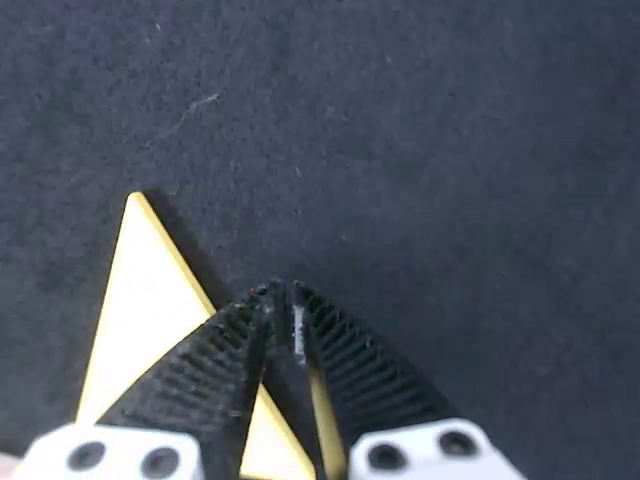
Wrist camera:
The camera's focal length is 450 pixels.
<question>What's the distance to pixel 632,296 from the camera position? Reply in plain English.</question>
<answer>The estimated depth of pixel 632,296 from the camera is 15.2 cm.</answer>
<question>What's the z-distance of pixel 106,430 from the camera? Reply in plain English.</question>
<answer>The range from the camera to pixel 106,430 is 7.6 cm.</answer>
<question>How far is pixel 106,430 to pixel 410,249? Reply in plain English.</question>
<answer>Measured in 3D, the distance from pixel 106,430 to pixel 410,249 is 9.7 cm.</answer>
<question>how far away is pixel 156,239 from the camera in this shot
Reply in plain English.</question>
<answer>Pixel 156,239 sits 13.1 cm from the camera.</answer>
